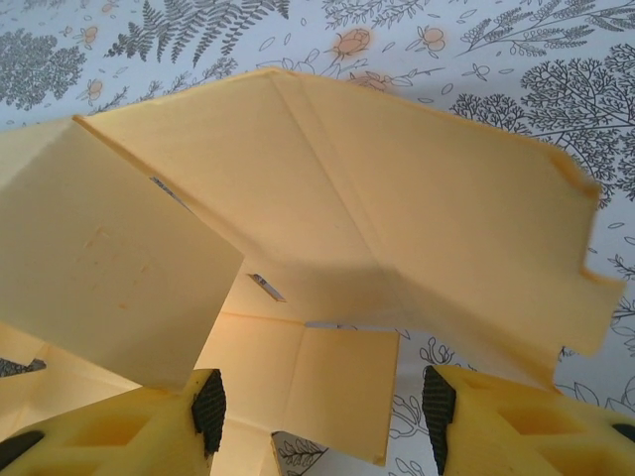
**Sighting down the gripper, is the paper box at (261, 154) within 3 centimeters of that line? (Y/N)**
N

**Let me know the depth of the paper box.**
7.3 centimeters

